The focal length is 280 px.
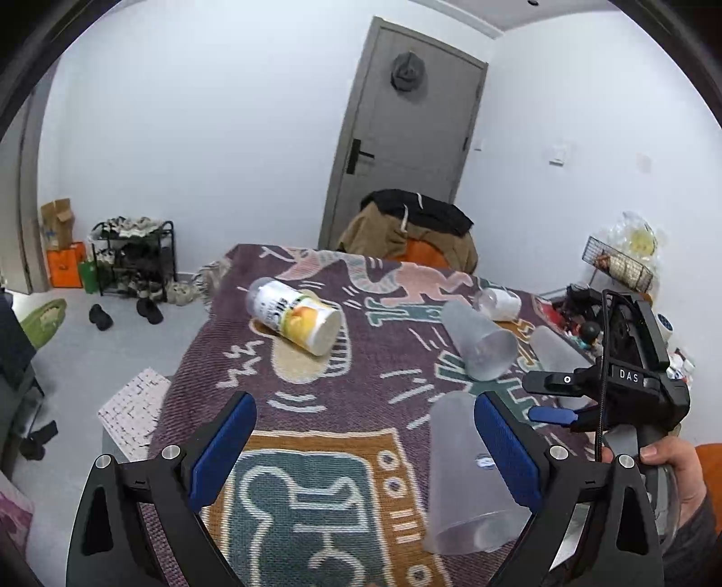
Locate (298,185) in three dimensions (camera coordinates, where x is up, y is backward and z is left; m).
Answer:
(0.812, -1.598, 0.410)

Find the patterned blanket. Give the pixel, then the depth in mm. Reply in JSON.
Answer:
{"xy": [315, 407], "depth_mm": 278}

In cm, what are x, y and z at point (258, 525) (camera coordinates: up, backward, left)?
(-16.2, -15.6, 8.0)

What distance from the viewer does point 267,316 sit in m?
0.34

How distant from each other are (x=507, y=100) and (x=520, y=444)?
6.462 feet

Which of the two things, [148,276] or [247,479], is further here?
[148,276]

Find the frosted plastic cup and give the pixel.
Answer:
(469, 474)

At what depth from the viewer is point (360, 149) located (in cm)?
153.6

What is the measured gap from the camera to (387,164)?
1630 millimetres

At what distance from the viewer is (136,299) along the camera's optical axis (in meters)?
1.44

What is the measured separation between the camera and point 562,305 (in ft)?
2.28

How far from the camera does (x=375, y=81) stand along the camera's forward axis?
50.63 inches

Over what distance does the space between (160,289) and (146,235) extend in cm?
37.8

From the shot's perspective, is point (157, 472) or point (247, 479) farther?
point (247, 479)

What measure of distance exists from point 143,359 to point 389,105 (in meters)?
2.04

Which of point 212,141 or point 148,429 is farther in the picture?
point 212,141

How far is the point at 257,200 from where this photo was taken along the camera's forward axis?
158.5 cm

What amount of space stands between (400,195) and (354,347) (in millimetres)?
984

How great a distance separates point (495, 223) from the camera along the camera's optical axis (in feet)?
4.70
